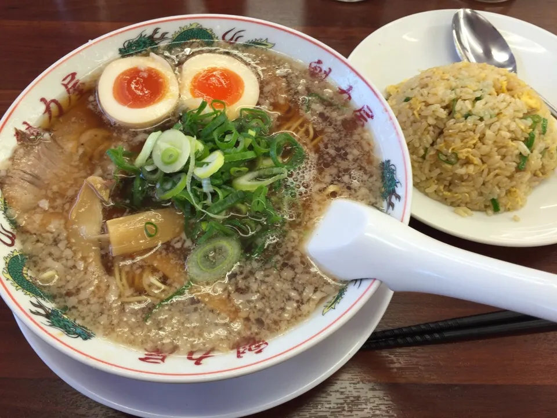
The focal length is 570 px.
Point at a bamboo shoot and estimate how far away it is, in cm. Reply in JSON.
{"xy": [144, 230], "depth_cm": 26.7}
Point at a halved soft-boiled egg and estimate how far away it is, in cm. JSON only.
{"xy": [138, 90], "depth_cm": 30.7}
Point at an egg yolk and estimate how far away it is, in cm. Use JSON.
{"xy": [217, 85], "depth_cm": 31.2}
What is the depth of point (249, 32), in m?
0.316
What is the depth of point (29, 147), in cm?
28.1
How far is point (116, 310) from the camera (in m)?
0.250
